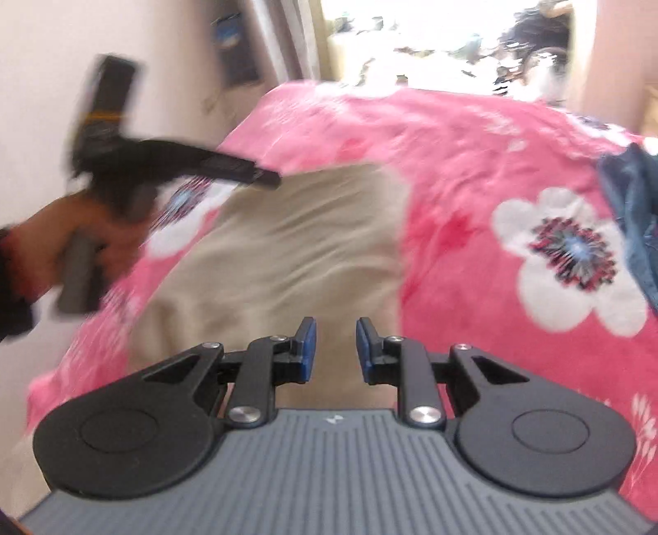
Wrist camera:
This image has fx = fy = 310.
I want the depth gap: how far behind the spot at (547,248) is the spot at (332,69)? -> roughly 145.1 cm
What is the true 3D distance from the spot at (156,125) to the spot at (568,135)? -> roughly 142.0 cm
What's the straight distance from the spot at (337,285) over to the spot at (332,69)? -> roughly 195.0 cm
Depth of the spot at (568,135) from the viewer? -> roughly 45.0 cm
